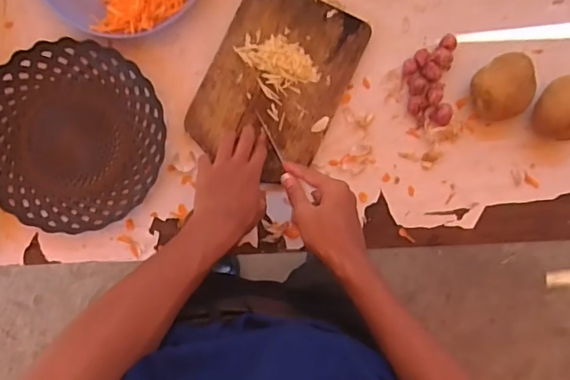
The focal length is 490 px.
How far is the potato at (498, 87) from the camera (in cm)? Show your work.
Edge pixels: (502, 54), (502, 121)
Actual size ≈ 8.3 cm
Size in pixels = 121 - 54 = 67 px
Distance = focal length * actual size / size in pixels = 490 * 8.3 / 67 = 60.7 cm
